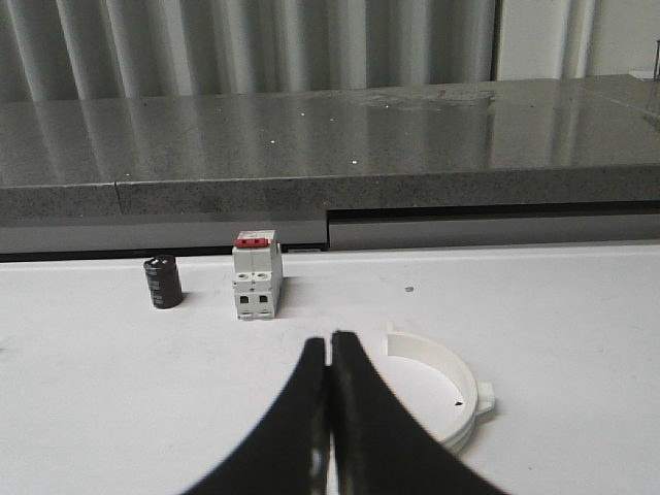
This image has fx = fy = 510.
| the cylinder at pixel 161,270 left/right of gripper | Left. |
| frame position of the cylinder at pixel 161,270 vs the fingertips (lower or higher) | Higher. |
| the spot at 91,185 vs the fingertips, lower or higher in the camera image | Higher. |
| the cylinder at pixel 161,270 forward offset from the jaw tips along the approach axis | 343 mm. |
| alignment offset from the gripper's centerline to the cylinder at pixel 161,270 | 163 mm to the left; 131 mm down. |
